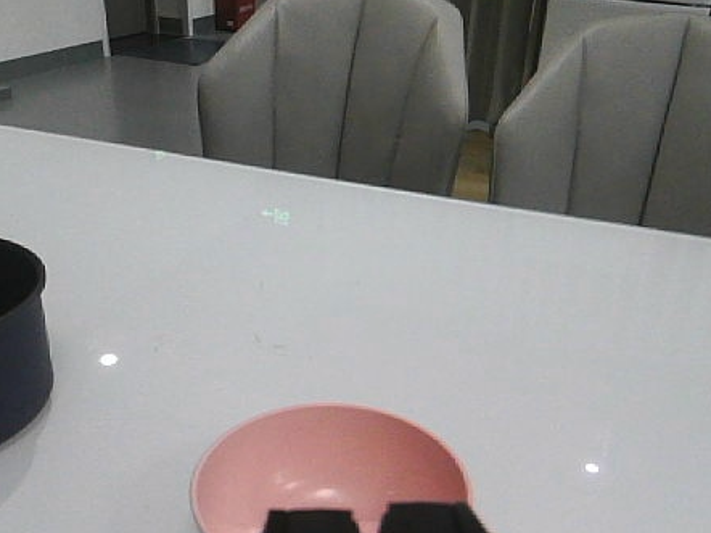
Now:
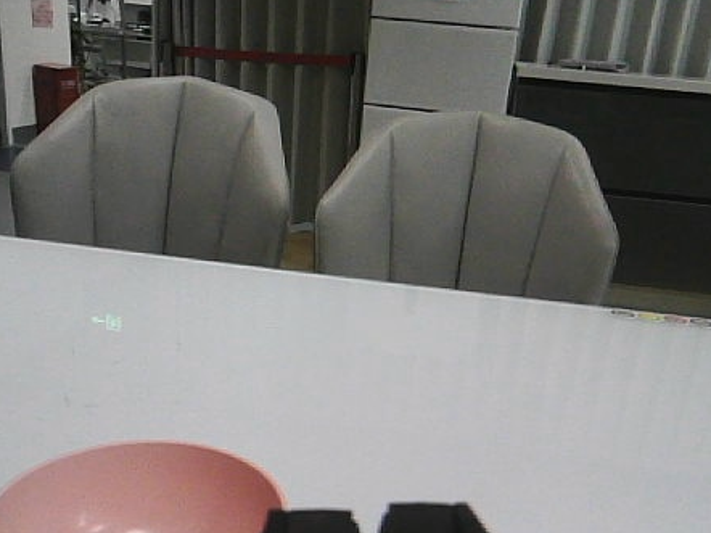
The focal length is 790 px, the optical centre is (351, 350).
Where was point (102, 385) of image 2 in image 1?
[287, 325]
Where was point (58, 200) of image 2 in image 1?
[240, 112]
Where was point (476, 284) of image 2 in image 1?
[665, 214]
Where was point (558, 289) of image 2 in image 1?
out of view
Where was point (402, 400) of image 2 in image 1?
[583, 358]
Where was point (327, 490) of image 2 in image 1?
[503, 455]
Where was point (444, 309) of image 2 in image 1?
[632, 252]
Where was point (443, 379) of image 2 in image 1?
[627, 335]
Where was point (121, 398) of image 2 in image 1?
[305, 340]
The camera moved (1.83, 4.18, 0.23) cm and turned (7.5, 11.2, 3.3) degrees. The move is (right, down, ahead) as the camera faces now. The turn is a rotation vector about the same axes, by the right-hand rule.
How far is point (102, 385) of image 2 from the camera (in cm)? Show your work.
Same point in image 1: (287, 325)
Lens distortion: small
Without the rotation = (287, 325) rotated by (-7.5, -11.2, -3.3) degrees = (128, 438)
Parallax in y = 438 − 385 = 53 px
Pixels from centre = 438 − 350 = 88 px
Depth = (focal length × move down − pixels from centre × move ahead) ÷ parallax = (790 × 4.18 − 88 × 0.23) ÷ 53 = (3302.2 − 20.24) ÷ 53 = 3281.96 ÷ 53 = 61.9 cm
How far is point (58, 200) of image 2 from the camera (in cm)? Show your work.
Same point in image 1: (240, 112)
Lens distortion: small
Without the rotation = (240, 112) rotated by (-7.5, -11.2, -3.3) degrees = (71, 224)
Parallax in y = 224 − 200 = 24 px
Pixels from centre = 224 − 350 = -126 px
Depth = (focal length × move down − pixels from centre × move ahead) ÷ parallax = (790 × 4.18 − (-126) × 0.23) ÷ 24 = (3302.2 − (-28.98)) ÷ 24 = 3331.18 ÷ 24 = 138.8 cm
